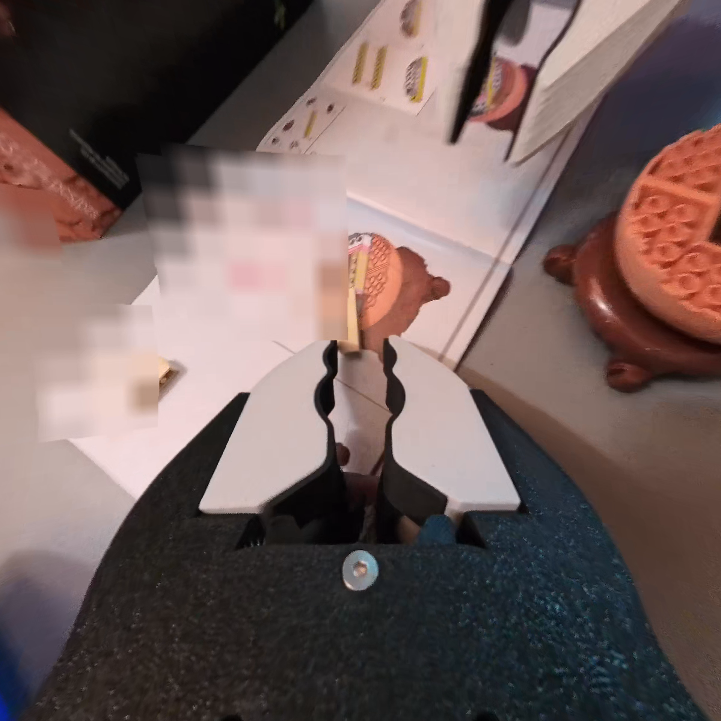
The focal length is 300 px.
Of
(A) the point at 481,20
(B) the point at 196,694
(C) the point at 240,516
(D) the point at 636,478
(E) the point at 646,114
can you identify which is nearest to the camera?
(B) the point at 196,694

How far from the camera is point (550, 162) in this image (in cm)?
17.3

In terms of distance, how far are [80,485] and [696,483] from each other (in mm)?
278

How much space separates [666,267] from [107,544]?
9.75 inches

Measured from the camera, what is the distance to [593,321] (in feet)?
0.41

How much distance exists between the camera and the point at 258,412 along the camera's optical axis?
0.287 feet

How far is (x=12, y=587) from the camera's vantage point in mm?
141

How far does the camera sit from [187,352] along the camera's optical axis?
0.545ft

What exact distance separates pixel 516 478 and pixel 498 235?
14.0 cm

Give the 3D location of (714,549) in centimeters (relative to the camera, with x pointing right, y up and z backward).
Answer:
(13.5, -7.2, -11.6)

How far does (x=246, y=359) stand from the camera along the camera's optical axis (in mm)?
161

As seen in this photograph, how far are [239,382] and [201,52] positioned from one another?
0.701 feet

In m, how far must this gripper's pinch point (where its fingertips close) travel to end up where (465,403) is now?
0.07

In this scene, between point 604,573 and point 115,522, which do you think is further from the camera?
point 115,522

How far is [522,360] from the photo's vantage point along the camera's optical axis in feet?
0.47

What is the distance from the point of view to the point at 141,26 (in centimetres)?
16.3

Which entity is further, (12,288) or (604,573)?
(12,288)

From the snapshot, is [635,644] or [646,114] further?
[646,114]

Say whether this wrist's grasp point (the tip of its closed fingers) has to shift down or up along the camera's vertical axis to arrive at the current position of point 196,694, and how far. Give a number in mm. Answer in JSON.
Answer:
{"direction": "down", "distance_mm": 51}

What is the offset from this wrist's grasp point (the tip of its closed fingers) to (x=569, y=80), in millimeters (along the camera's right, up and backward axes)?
(58, 69, 60)

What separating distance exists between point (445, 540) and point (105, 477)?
17.3 centimetres

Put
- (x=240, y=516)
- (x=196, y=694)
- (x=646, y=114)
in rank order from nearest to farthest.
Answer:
(x=196, y=694) → (x=240, y=516) → (x=646, y=114)

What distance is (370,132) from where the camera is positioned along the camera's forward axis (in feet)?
0.64

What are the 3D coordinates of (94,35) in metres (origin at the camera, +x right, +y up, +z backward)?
(-0.133, 0.162, -0.151)

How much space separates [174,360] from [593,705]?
0.19 m

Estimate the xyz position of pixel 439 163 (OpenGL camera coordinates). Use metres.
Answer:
(0.048, 0.118, -0.182)

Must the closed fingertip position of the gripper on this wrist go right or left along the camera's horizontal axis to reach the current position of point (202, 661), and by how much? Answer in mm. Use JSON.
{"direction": "left", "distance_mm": 22}
